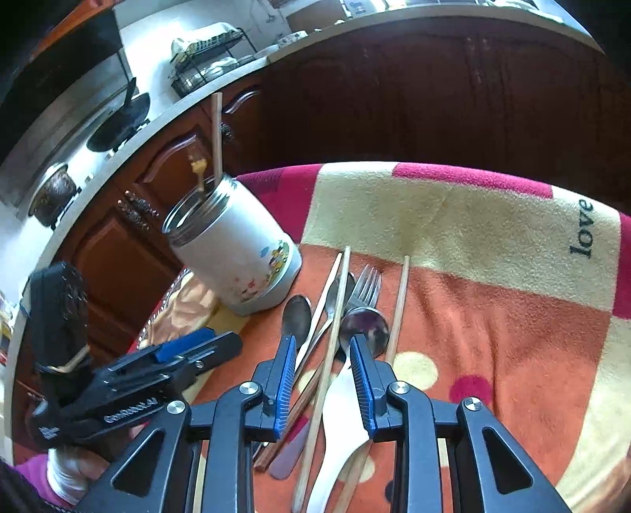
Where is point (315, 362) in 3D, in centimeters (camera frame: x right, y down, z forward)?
(-0.2, 7.0, 20.1)

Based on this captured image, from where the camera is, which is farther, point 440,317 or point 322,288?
point 322,288

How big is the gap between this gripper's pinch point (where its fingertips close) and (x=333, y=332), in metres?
0.07

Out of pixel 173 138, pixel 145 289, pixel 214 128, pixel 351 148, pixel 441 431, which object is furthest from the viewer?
pixel 351 148

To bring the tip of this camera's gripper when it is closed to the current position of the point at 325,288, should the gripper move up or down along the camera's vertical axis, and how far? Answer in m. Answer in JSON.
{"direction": "up", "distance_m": 0.029}

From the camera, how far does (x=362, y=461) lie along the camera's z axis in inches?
5.41

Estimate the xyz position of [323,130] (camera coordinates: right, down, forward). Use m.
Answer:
(0.027, -0.679, 0.952)

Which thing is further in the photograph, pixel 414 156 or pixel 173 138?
pixel 414 156

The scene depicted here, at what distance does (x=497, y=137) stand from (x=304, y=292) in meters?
0.84

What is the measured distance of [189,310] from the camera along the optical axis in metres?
0.32

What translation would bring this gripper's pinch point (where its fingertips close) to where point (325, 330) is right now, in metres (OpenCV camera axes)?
(0.006, 0.007, 0.084)

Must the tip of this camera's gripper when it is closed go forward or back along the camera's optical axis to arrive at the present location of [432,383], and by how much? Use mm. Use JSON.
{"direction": "forward", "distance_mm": 22}

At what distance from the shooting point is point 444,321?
0.17m

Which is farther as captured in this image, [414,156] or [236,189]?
[414,156]

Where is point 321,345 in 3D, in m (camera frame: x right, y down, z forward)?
(0.003, 0.057, 0.209)

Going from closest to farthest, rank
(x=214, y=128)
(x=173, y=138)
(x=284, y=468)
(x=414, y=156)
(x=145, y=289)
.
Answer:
1. (x=284, y=468)
2. (x=214, y=128)
3. (x=173, y=138)
4. (x=145, y=289)
5. (x=414, y=156)

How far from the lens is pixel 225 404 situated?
0.220ft

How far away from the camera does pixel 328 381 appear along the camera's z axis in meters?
0.18

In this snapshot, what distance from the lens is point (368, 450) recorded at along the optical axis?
0.463 feet

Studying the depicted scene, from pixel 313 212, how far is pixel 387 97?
0.74 metres

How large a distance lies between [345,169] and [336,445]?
0.27 metres

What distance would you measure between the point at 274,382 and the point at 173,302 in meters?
0.36

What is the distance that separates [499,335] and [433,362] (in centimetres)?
5.7

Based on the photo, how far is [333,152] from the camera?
1051mm

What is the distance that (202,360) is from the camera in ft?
0.45

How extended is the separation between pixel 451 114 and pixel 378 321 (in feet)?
2.70

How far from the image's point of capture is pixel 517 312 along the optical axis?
0.14 m
